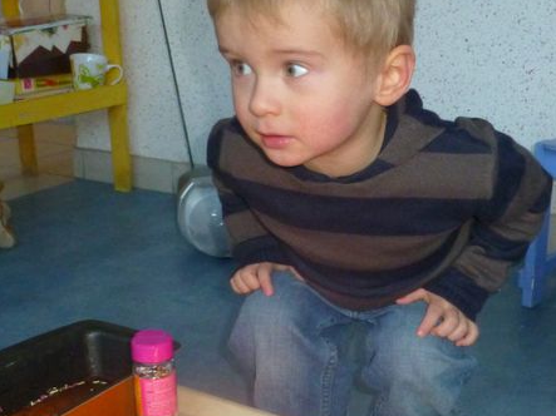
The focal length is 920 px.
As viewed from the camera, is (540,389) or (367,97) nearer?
(367,97)

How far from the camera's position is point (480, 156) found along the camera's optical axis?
1.09 m

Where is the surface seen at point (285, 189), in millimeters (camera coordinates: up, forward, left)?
(22, 1158, -10)

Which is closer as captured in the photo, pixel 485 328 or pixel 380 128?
pixel 380 128

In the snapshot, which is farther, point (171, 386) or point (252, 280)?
point (252, 280)

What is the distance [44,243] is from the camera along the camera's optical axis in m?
2.17

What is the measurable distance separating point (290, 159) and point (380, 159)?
14 centimetres

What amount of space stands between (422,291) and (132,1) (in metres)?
1.63

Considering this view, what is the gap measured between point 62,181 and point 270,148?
5.99 feet

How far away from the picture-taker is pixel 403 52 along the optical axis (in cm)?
103

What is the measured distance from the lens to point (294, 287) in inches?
47.4

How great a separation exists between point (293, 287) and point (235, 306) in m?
0.59

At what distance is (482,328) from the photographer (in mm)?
1686

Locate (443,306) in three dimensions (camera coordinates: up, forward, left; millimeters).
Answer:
(-122, 1120, -206)

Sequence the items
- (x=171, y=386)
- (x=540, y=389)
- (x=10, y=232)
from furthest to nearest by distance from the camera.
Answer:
(x=10, y=232) → (x=540, y=389) → (x=171, y=386)

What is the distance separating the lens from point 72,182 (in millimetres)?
2719

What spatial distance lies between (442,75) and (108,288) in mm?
861

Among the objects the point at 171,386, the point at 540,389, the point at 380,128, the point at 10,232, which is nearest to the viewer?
the point at 171,386

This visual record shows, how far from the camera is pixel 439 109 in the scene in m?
2.06

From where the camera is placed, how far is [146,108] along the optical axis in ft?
8.50

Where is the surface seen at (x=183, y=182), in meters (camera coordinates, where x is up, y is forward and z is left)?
(0.06, 2.08, 0.21)

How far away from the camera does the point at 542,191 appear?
45.0 inches

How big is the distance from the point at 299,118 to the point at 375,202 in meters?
0.18
